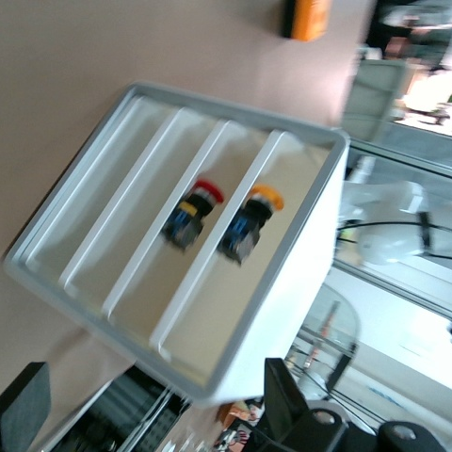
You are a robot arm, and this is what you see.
Which side of the frame should the arm head for if it wants to avoid the drawer @ column 143, row 208: left or right? right
Which direction of camera yaw, left or right, would bring the drawer @ column 143, row 208 closer to the middle of the image? left
